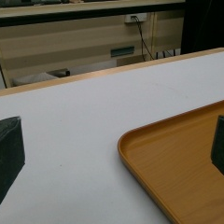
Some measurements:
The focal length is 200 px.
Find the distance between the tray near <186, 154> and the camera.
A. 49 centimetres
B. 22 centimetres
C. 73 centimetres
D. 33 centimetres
B.
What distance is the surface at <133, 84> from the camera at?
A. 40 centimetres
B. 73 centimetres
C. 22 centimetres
A.
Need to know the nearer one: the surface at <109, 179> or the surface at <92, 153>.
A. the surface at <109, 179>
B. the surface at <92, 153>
A.
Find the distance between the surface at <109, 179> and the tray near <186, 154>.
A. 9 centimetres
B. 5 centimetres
A.
